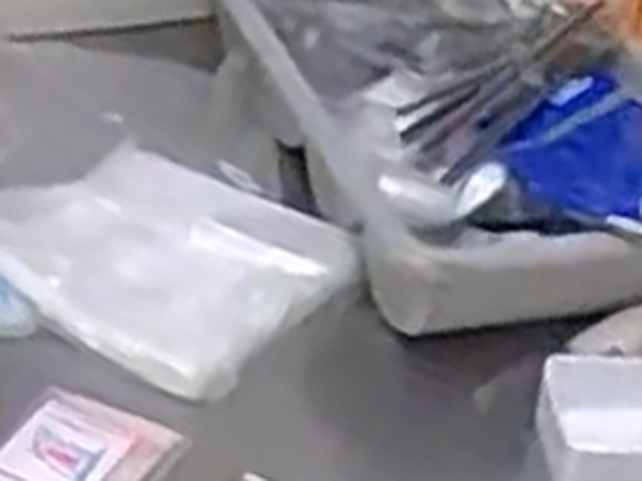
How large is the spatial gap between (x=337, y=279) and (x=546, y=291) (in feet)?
0.50

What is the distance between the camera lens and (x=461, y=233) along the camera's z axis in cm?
110.0

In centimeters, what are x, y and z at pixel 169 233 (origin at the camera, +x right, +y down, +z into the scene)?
(-10.6, -0.5, 115.5)

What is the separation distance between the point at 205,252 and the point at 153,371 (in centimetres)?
14.5

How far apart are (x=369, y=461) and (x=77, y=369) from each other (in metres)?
0.19

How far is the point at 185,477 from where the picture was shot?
0.93 m

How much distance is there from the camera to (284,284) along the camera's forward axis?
1.08 metres

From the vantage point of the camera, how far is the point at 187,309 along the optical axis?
1.05 m

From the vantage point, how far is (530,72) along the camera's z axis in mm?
1193

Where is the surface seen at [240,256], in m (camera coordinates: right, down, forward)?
(-0.054, 0.011, 1.120)

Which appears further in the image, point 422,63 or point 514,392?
point 422,63

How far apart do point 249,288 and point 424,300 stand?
0.11m

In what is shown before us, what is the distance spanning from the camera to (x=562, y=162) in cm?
112.3

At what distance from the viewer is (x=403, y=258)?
108.4cm

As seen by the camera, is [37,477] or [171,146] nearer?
[37,477]

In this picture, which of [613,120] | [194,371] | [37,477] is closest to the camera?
[37,477]

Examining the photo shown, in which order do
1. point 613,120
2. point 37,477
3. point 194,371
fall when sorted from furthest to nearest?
point 613,120 → point 194,371 → point 37,477

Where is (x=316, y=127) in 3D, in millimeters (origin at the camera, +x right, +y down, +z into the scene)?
(-4, -77, 1145)

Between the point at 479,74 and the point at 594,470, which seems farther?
the point at 479,74

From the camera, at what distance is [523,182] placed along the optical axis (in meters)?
1.12

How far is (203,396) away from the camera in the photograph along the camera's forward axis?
1.01 metres

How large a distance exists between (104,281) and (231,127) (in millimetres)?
245

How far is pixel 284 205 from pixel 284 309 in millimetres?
150
